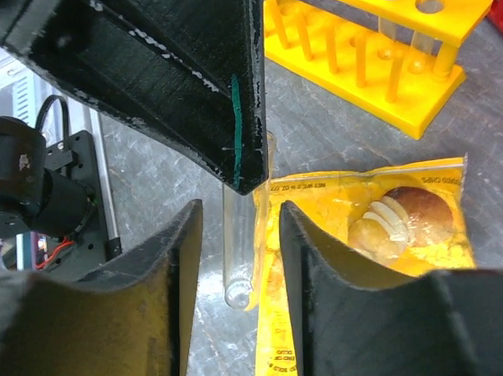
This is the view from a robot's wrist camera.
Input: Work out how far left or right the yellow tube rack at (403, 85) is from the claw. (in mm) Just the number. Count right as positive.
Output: +150
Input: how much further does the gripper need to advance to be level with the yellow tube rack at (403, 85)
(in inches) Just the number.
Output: 7.1
